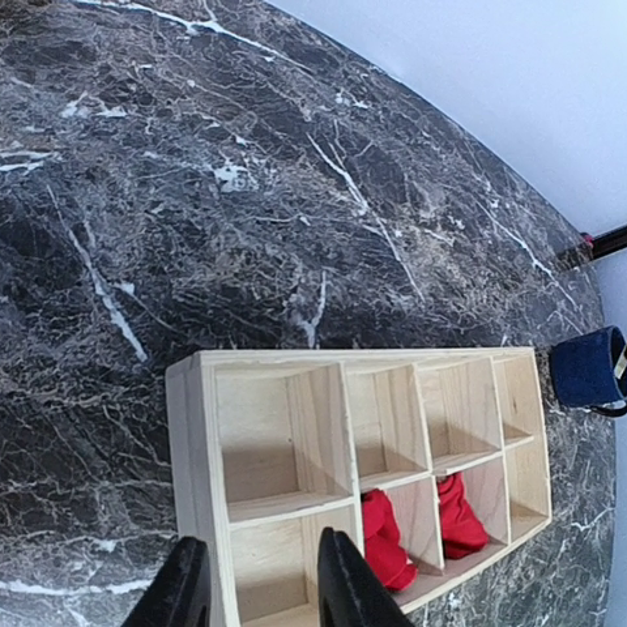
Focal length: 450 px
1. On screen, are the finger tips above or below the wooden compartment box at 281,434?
below
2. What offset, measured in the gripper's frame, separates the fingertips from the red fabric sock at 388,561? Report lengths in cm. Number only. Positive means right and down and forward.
[7.6, 13.8, 8.8]
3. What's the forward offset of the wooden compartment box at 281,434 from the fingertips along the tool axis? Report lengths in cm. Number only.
15.0
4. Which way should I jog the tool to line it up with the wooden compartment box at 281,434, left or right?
right
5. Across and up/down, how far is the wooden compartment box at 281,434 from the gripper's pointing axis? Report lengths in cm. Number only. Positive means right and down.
[1.4, 8.8]
